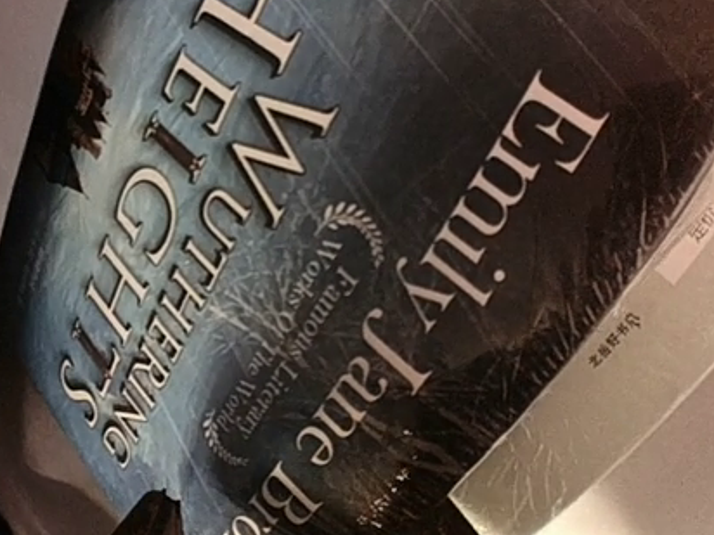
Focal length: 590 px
(1) Say whether pixel <451, 18> sits closer to the lens than pixel <191, 312> does. Yes or no?
Solution: Yes.
(2) What's the camera depth reading for pixel <676, 367>? Round it.
Solution: I'd say 9 cm.
(3) Report the depth value at pixel <472, 274>. Round it.
Solution: Roughly 8 cm from the viewpoint.
(4) Could you estimate how far pixel <172, 288> is from the camera? Round it.
Solution: Roughly 10 cm.
(5) Need depth of pixel <286, 125> from the camera. Round it.
Solution: 9 cm from the camera.
(6) Report the depth value at pixel <337, 302>. Round it.
Solution: Pixel <337, 302> sits about 9 cm away.
